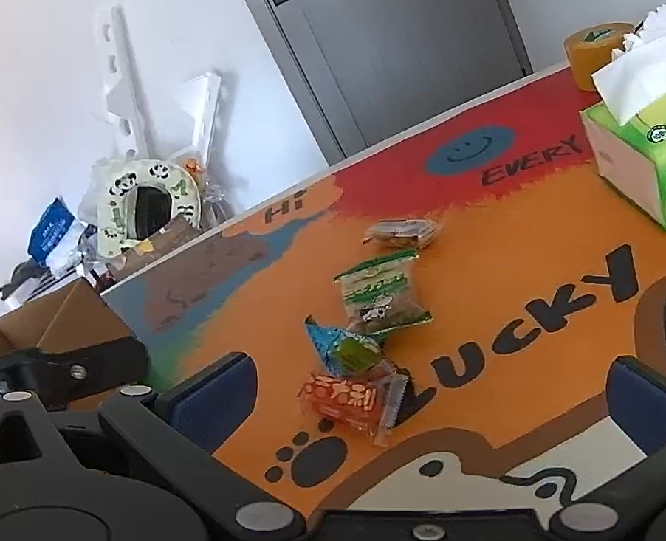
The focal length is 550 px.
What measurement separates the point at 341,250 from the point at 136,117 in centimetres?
164.7

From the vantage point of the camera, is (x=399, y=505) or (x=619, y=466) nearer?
(x=619, y=466)

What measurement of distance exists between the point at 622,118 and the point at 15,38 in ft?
7.059

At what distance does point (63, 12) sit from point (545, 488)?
2.113m

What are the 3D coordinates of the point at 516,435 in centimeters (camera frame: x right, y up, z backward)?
(8.4, -8.0, -24.4)

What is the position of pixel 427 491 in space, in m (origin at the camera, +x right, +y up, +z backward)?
(0.041, -0.106, -0.245)

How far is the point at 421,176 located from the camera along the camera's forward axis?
515mm

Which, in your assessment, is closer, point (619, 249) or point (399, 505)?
point (399, 505)

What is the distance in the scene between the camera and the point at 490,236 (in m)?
0.382

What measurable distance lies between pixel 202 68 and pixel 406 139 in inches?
57.86

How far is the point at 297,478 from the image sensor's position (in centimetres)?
29.2

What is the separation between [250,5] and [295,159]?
1.965 ft

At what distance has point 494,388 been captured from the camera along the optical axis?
0.901 ft

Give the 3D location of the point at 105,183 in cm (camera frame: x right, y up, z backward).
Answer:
(-75.3, 26.7, -168.9)

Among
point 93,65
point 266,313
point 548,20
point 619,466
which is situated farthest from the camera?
point 93,65

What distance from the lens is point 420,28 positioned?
182.7 cm

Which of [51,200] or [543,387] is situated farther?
[51,200]

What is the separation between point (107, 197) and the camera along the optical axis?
1.688 metres

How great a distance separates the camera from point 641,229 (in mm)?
305

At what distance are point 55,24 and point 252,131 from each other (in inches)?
34.90

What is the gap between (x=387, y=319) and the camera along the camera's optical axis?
0.336 metres

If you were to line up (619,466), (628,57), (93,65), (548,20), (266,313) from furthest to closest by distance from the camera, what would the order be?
(93,65), (548,20), (266,313), (628,57), (619,466)

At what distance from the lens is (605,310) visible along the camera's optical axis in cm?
27.4
